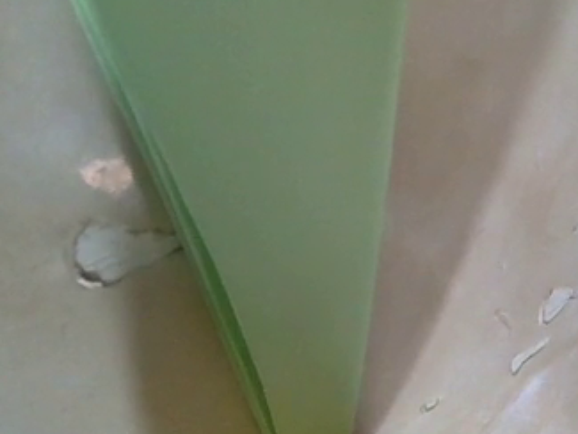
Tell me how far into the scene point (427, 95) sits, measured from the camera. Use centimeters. 7.6 cm
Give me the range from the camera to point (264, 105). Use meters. 0.062 m
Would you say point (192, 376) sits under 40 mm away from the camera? no
